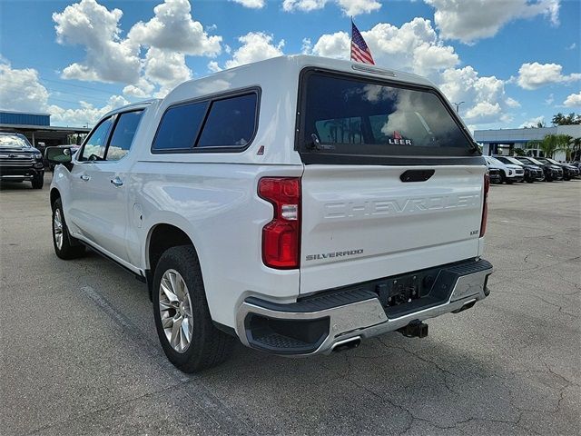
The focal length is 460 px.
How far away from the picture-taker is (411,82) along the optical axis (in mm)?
3391

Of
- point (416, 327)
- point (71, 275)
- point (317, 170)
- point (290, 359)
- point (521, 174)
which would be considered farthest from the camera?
point (521, 174)

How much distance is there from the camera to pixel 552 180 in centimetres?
3241

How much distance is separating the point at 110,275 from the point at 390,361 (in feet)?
11.7

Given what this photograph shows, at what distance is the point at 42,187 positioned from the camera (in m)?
17.3

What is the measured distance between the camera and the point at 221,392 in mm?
2938

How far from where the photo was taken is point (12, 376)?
10.2ft

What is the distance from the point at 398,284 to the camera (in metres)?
2.95

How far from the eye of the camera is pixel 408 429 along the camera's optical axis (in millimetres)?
2607

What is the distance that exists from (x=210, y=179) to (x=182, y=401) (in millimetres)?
1384

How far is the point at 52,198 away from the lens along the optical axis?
643cm

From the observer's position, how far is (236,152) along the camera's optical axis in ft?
8.93

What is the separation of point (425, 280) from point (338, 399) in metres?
0.98

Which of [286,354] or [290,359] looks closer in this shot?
[286,354]

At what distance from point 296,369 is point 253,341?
0.88 m

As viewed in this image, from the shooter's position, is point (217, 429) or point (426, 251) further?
point (426, 251)

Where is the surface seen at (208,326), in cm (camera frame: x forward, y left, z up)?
(288, 52, -68)

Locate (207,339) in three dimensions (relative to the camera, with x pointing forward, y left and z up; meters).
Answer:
(2.91, 0.53, -0.77)

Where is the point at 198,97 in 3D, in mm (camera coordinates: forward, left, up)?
(3350, 675, 881)

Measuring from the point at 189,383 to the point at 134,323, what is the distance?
1222 millimetres

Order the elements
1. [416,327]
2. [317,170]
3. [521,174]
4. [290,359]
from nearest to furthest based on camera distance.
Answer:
[317,170] → [416,327] → [290,359] → [521,174]

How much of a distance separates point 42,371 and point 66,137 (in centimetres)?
5451

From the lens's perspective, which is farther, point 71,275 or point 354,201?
point 71,275
